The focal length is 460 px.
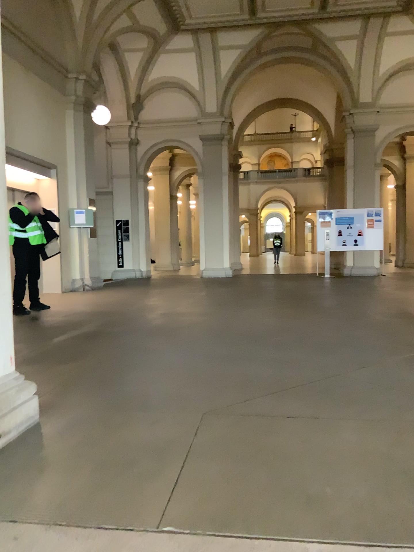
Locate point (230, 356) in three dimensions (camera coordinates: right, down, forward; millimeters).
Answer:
(196, 684, 3654)

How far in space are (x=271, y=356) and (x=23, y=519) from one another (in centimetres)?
243

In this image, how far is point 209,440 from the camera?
2.07 meters

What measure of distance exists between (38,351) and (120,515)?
2538 millimetres

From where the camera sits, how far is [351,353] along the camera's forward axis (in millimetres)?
3656

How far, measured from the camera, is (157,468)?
5.95ft

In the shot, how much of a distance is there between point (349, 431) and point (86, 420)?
1.28 m

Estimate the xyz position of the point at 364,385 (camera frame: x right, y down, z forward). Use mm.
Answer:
(974, 714, 2820)

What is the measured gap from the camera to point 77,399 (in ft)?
8.65

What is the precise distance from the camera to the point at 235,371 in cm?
322

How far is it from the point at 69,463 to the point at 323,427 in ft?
3.84

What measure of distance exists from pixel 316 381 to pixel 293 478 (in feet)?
4.19

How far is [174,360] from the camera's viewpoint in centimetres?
353

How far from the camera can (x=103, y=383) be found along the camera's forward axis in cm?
293

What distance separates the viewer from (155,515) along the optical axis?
1498mm

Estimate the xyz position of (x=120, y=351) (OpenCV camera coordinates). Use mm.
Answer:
(-711, 679, 3820)

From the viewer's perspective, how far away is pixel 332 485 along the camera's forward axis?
167 centimetres
